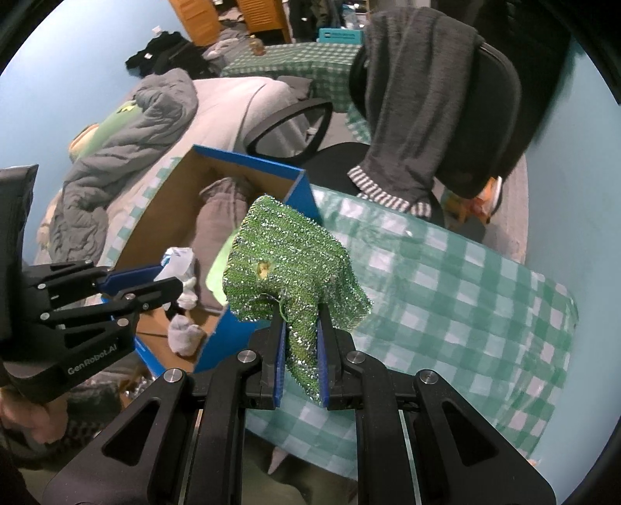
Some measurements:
Q: is the sparkly green cloth at pixel (289, 260) further away than 0.08 meters from cam
A: yes
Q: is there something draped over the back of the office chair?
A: Yes, a dark grey garment.
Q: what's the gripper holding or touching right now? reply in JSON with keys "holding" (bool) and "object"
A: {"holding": true, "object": "sparkly green cloth"}
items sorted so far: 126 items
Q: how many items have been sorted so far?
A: 126 items have been sorted so far.
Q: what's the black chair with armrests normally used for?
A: It's normally used for sitting on, for example at a desk.
